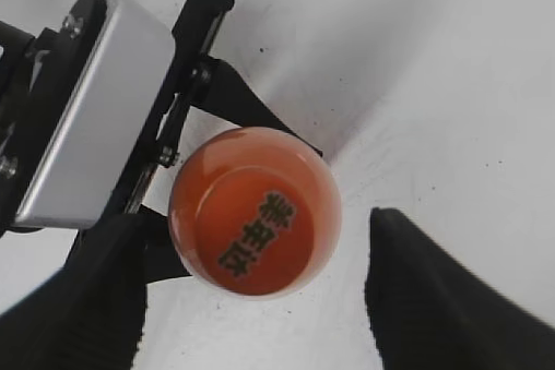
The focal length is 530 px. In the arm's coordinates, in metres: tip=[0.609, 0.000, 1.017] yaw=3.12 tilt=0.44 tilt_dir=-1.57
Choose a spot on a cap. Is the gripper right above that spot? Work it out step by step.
Cap: pixel (256, 227)
Where the gripper would land: (257, 239)
Error right in the picture ≈ 0.000 m
Error up in the picture ≈ 0.002 m
Picture right, in the arm's axes = (cos(yaw), sin(yaw)) = (cos(3.12), sin(3.12)) = (-1.000, 0.022)
Picture up, in the arm's axes = (-sin(yaw), cos(yaw)) = (-0.022, -1.000)
Move = error right * picture right + error up * picture up = 0.000 * (-1.000, 0.022) + 0.002 * (-0.022, -1.000) = (0.000, -0.002) m
Target = tip + move = (0.609, 0.000) + (0.000, -0.002) = (0.609, -0.002) m
Distance to move = sqrt(0.000^2 + (-0.002)^2) = 0.002 m
Lined up (within 0.02 m)? 0.002 < 0.02, so yes
